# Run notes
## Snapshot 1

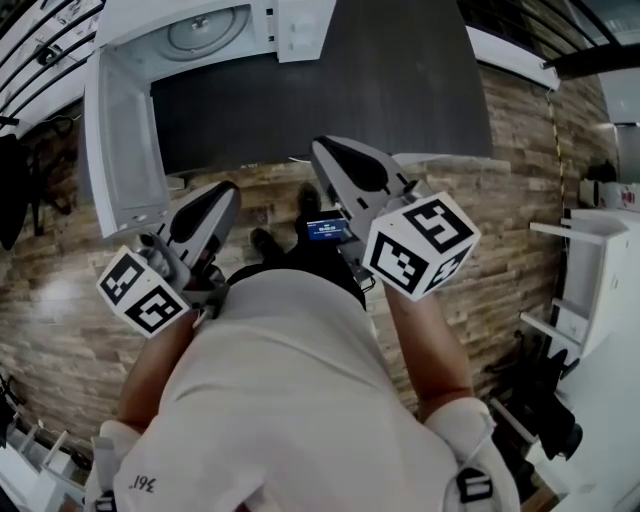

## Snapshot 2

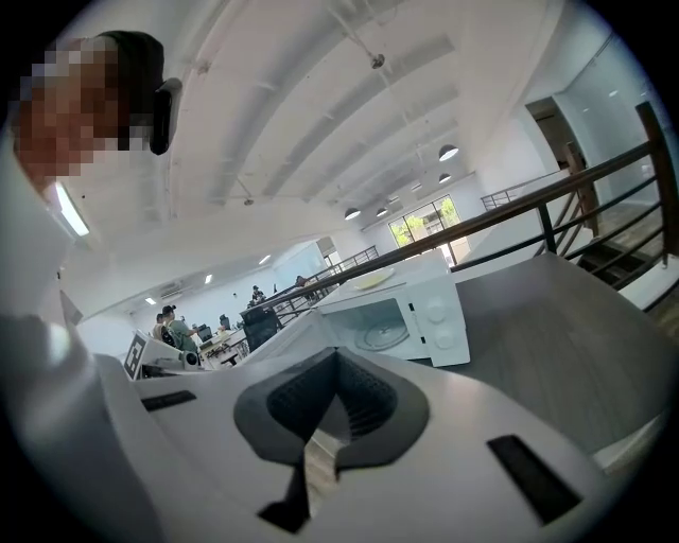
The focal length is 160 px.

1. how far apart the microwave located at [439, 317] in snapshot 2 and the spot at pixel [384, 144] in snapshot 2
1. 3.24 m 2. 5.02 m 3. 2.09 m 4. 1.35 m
2
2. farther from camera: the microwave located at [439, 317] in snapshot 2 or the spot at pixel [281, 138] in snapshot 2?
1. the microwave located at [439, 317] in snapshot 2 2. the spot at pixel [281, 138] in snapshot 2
2
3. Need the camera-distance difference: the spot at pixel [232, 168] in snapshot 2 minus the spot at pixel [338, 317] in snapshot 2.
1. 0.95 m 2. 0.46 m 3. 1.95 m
3
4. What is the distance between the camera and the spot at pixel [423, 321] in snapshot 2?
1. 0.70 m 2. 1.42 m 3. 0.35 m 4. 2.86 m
3
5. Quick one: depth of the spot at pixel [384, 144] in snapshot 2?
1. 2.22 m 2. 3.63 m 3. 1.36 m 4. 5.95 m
2
